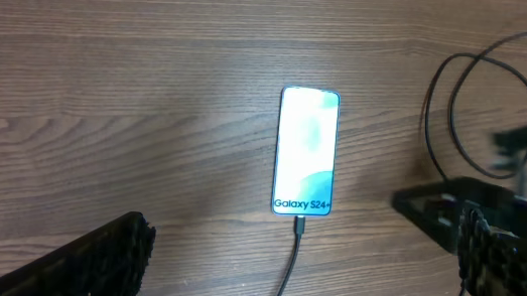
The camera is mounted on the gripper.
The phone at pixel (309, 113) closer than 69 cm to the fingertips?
yes
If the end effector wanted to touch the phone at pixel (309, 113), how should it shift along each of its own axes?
0.1 cm right, 10.9 cm down, 30.4 cm forward
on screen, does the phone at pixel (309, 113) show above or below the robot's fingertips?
above
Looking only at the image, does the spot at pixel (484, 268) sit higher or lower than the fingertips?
lower
